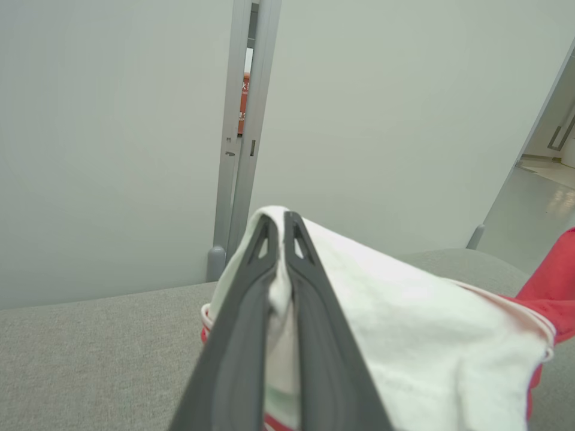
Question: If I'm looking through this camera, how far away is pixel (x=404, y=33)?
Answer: Around 63.1 cm.

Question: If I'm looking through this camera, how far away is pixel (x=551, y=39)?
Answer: Around 83.4 cm.

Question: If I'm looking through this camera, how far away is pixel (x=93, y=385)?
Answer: Around 23.9 cm.

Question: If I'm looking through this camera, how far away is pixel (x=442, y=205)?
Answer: Around 98.2 cm.

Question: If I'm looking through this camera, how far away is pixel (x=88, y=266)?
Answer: Around 57.7 cm.

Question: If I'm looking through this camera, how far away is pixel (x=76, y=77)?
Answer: Around 42.3 cm.

